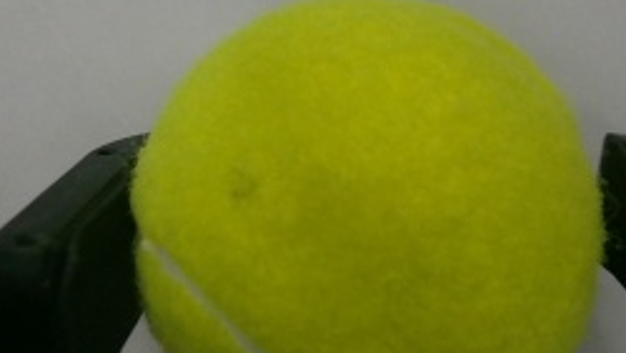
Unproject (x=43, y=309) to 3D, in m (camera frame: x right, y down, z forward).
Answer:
(-0.030, 0.015, 0.064)

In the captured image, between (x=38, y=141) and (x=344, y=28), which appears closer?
(x=344, y=28)

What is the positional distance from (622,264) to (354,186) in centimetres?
5.9

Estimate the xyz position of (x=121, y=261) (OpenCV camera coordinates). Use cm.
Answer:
(-2.6, 1.2, 7.7)

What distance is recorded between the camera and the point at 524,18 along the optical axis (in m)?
0.122

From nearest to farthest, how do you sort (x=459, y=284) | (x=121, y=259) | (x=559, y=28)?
(x=459, y=284), (x=121, y=259), (x=559, y=28)

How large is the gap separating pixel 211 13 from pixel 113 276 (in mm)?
72

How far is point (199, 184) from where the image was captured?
0.190 feet

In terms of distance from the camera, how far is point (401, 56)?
56mm

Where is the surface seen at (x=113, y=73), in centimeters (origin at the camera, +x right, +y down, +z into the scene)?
(-4.6, -2.4, 12.5)

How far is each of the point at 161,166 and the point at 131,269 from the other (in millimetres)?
25

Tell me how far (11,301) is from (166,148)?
2.5 centimetres

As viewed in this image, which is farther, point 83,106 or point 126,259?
point 83,106

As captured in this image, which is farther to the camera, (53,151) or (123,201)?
(53,151)

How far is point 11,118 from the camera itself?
0.125m

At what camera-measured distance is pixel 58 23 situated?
0.128 metres

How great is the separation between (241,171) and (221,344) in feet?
0.060

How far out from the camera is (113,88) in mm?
125

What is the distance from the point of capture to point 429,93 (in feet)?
0.177

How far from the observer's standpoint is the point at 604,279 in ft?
0.368

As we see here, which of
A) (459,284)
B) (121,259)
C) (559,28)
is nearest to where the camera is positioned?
(459,284)

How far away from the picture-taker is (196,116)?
2.40 inches

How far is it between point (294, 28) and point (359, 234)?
0.081ft
